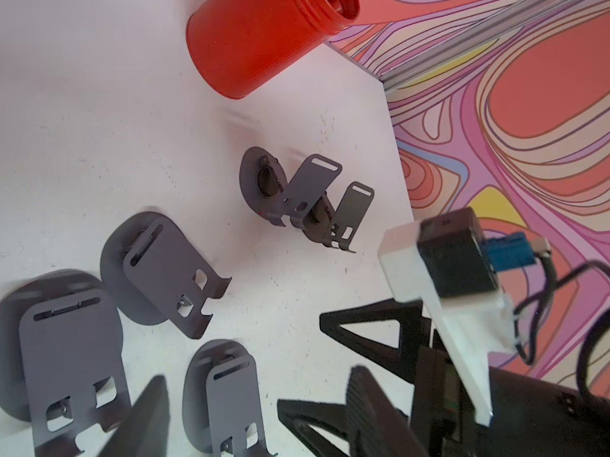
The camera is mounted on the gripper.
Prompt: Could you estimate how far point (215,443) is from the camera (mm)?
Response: 280 mm, roughly.

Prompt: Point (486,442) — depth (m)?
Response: Looks like 0.209 m.

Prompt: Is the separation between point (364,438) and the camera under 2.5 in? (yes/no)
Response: no

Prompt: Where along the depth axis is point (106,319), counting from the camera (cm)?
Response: The depth is 22.2 cm.

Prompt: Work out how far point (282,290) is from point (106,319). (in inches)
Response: approx 8.3 in

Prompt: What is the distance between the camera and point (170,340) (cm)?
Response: Somewhere near 27.9 cm.

